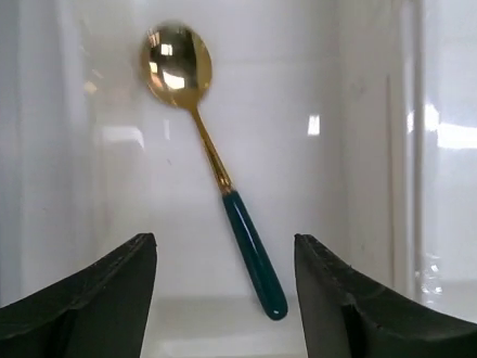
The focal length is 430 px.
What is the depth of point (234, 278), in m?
0.266
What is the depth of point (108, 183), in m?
0.196
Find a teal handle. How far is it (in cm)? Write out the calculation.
Pixel: (262, 275)
Endpoints: (227, 194), (281, 318)
Size in the image = sqrt((281 - 227)^2 + (318 - 194)^2) = 135 px
Actual size ≈ 8.3 cm
Distance = focal length * actual size / size in the image = 430 * 8.3 / 135 = 26.4 cm
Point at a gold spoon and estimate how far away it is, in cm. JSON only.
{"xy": [176, 60], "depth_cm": 24.5}
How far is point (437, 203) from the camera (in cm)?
25.4
